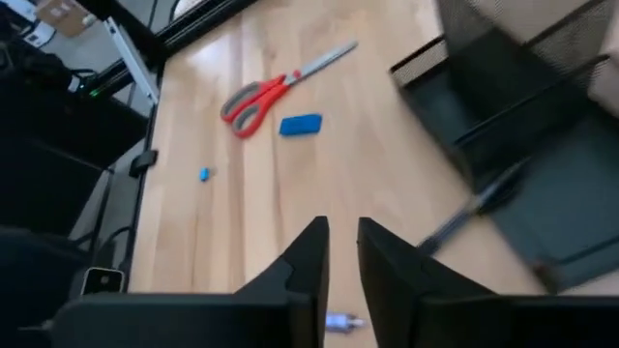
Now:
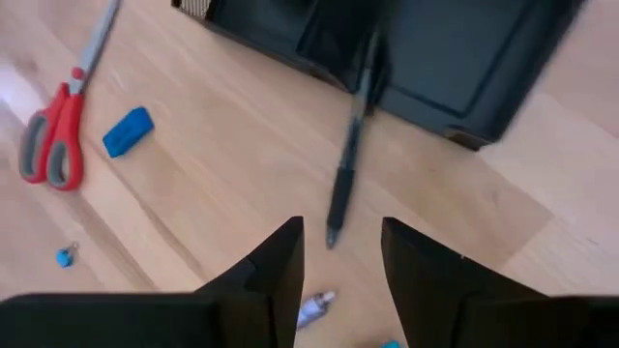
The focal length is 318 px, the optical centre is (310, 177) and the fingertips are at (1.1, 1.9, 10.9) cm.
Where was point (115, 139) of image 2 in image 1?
[289, 124]
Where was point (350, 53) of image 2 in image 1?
[486, 168]
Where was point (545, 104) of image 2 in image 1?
out of view
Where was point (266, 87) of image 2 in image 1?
[412, 151]
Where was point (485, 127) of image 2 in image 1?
[574, 276]
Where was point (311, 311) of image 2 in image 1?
[339, 324]
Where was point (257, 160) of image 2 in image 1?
[371, 194]
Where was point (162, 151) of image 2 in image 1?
[313, 148]
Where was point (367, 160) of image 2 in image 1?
[454, 245]
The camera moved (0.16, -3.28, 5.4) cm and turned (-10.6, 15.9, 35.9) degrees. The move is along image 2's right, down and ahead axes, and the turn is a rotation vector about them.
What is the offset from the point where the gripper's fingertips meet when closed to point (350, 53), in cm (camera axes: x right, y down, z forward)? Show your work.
Match in image 1: (486, 168)
Lens distortion: small, but there's too little parallax to triangulate reliably
Depth by eye: about 19.4 cm
Right of the camera = (x - centre x) * depth / focal length = (350 - 310) * 19.4 / 318 = 2.4 cm
Down from the camera = (y - centre y) * depth / focal length = (53 - 177) * 19.4 / 318 = -7.6 cm
From the fingertips = (right, down, depth) - fingertips = (2.4, -7.6, 19.4) - (1.1, 1.9, 10.9) = (1.3, -9.5, 8.5) cm
Between the fingers? no
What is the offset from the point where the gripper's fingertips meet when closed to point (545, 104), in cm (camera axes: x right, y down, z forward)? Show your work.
Match in image 1: out of view, so can't triangulate
Depth by eye: about 16.6 cm
Right of the camera = (x - centre x) * depth / focal length = (545 - 310) * 16.6 / 318 = 12.3 cm
Down from the camera = (y - centre y) * depth / focal length = (104 - 177) * 16.6 / 318 = -3.8 cm
From the fingertips = (right, down, depth) - fingertips = (12.3, -3.8, 16.6) - (1.1, 1.9, 10.9) = (11.2, -5.7, 5.7) cm
Between the fingers? no
